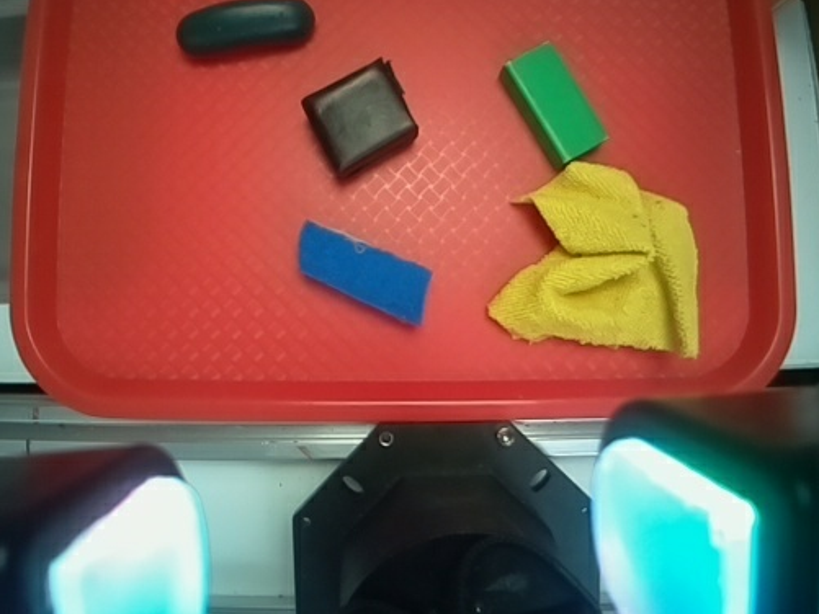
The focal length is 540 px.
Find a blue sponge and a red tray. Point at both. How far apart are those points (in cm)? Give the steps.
Blue sponge: pixel (365, 271), depth: about 25.5 cm
Red tray: pixel (56, 330), depth: about 26.3 cm
Gap in the image plane: about 15.9 cm
Depth gap = 26.3 - 25.5 = 0.8 cm
Total distance = sqrt(gap in the image plane^2 + depth gap^2) = sqrt(15.9^2 + 0.8^2) = 15.9 cm
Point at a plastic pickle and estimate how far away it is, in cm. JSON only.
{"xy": [246, 25], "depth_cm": 26.3}
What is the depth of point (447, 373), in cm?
27.2
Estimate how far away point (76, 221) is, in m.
0.268
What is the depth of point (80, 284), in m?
0.266
